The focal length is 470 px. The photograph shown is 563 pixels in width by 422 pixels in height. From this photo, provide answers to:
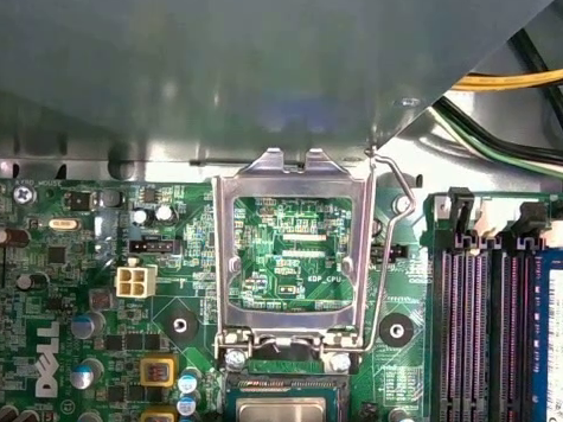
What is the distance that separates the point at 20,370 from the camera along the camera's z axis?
0.509ft

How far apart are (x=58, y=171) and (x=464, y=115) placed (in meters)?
0.14

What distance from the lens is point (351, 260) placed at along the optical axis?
148mm

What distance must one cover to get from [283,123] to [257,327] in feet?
0.24

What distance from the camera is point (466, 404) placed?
15.7 centimetres

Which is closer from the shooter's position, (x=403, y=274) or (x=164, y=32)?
(x=164, y=32)

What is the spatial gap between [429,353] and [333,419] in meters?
0.04

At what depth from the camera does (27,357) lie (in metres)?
0.16

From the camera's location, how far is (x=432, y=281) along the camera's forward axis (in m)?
0.17

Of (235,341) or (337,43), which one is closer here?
(337,43)

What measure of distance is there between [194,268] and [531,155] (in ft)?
0.40

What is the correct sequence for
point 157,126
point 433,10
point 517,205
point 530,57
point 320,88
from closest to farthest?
point 433,10, point 320,88, point 157,126, point 517,205, point 530,57

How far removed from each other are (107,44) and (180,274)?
99 mm

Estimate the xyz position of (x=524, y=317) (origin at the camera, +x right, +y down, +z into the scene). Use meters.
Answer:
(0.081, 0.036, 0.158)

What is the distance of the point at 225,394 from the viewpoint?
15.3 centimetres

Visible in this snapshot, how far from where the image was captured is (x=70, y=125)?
0.12 m

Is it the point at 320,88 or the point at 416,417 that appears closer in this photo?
the point at 320,88

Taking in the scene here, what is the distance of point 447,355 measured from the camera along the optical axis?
6.26 inches

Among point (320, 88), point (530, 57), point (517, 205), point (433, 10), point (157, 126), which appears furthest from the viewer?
point (530, 57)

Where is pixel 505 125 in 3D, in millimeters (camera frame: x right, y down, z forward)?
(83, -32, 180)

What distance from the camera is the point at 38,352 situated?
0.511ft

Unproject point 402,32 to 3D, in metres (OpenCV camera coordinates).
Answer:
(0.017, -0.025, 0.069)

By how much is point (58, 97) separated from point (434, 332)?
13.6 cm
